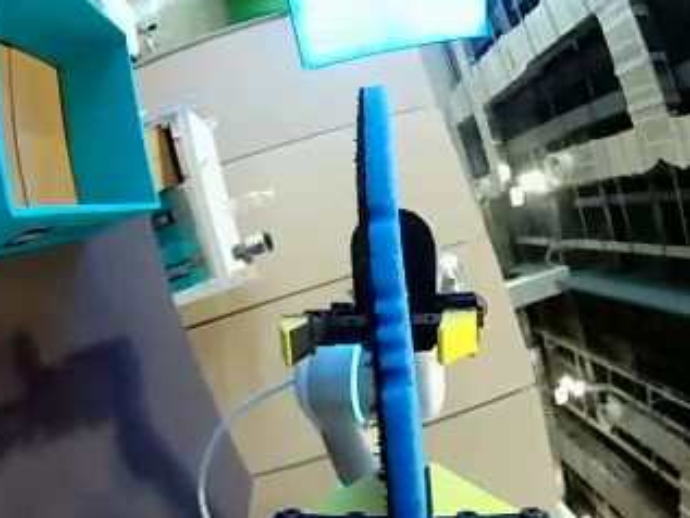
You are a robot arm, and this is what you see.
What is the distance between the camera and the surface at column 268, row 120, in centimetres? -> 238.5
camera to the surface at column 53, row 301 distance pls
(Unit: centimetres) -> 51.6
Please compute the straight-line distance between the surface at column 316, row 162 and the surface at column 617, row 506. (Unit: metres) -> 6.801
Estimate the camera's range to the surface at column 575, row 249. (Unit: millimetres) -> 6209
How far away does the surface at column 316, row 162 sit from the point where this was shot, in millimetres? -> 2368
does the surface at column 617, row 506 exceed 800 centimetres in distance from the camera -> No.
